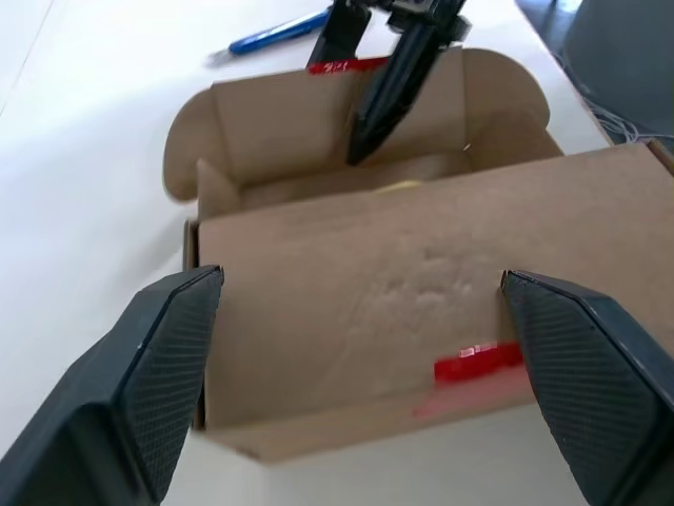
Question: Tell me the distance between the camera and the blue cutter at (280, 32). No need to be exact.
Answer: 34 centimeters.

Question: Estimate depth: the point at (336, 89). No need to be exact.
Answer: 21 centimeters.

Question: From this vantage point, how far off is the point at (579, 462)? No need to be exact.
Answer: 7 centimeters.

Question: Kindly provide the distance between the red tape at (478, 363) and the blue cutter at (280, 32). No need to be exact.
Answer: 33 centimeters.

